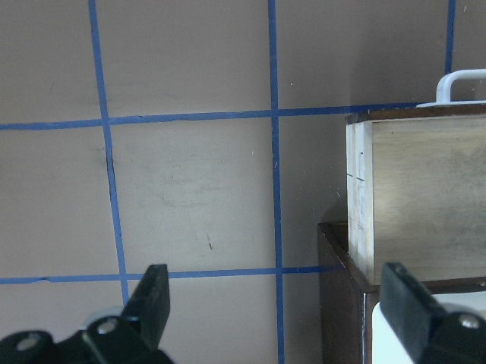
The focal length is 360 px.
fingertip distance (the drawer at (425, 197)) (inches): 12
